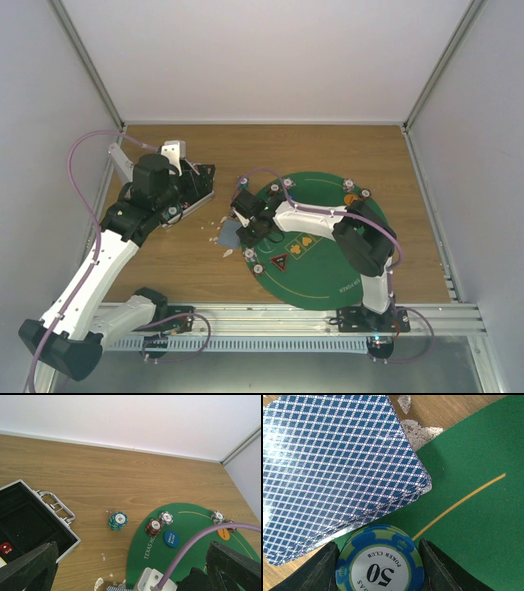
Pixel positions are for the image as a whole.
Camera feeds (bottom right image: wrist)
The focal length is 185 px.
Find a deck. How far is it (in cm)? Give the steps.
Position in the image: (322, 469)
Endpoints: (282, 395), (350, 530)
Apparent size = √((350 - 282)² + (530 - 395)²) = 151 px
Real size ≈ 6.9 cm
Distance = focal length · real size / apparent size = 185 · 6.9 / 151 = 8.5 cm
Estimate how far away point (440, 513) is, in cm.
10.3
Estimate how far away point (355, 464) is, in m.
0.082
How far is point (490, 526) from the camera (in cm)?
10.1
